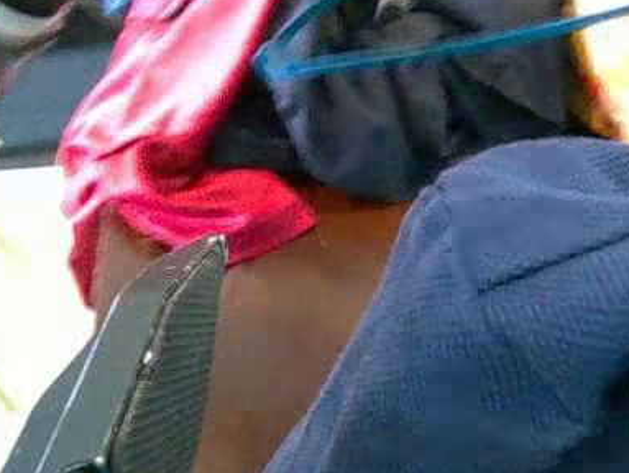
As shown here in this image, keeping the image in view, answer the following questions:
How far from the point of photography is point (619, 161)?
3.88 inches

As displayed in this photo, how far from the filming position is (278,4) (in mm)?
464

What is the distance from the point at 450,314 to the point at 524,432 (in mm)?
16

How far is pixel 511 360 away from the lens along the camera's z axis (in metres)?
0.074

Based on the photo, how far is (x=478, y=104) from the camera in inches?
18.85

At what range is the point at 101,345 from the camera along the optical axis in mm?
83

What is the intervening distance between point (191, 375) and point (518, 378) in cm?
4.4

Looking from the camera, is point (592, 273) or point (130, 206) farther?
point (130, 206)

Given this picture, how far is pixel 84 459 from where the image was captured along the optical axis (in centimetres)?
7.1

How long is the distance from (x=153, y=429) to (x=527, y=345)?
0.143 ft

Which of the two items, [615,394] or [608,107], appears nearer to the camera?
[615,394]

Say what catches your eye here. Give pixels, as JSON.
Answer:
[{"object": "hanger", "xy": [587, 9]}]

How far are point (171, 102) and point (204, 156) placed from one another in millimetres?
44

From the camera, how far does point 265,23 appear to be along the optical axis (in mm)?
461

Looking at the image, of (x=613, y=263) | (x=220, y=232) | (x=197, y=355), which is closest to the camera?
(x=613, y=263)

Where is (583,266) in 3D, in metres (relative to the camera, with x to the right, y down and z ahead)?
(0.029, 0.003, 0.071)

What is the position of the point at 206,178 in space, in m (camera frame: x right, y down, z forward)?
(-0.076, -0.042, 0.477)

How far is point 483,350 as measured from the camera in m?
0.075
